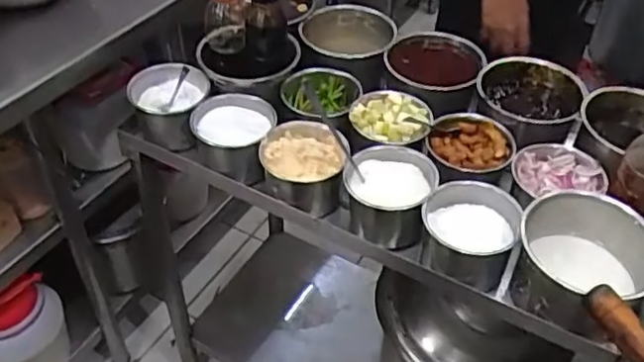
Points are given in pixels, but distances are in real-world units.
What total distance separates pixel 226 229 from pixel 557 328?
4.105ft

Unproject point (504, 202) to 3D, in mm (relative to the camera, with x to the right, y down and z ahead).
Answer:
(235, 27, 818)

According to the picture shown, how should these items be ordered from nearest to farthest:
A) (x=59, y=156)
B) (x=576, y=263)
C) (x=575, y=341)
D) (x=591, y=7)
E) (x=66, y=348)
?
(x=575, y=341) → (x=576, y=263) → (x=59, y=156) → (x=66, y=348) → (x=591, y=7)

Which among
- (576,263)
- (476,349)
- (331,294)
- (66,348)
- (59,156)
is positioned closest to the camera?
(576,263)

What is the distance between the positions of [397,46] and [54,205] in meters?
0.68

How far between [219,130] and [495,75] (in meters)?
0.44

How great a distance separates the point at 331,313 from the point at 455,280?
734 mm

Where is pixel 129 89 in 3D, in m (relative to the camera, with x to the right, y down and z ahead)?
(-0.299, -0.142, 0.989)

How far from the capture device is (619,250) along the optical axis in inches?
30.80

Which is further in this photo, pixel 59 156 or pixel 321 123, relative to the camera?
pixel 59 156

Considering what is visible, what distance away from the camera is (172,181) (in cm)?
154.6

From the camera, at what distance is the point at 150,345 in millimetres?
1630

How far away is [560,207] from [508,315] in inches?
5.95

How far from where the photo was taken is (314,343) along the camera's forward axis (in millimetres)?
1410

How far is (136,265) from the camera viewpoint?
4.544 ft

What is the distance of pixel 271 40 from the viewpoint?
1.03 meters

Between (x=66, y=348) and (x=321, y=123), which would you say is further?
(x=66, y=348)

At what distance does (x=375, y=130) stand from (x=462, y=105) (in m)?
0.14

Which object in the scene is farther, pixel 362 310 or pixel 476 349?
pixel 362 310

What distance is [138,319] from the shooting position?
1651mm

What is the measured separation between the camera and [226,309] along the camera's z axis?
1.51 m

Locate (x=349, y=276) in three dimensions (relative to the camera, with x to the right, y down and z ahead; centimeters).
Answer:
(6.6, 23.3, 155.0)

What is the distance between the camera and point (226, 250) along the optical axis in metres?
1.88
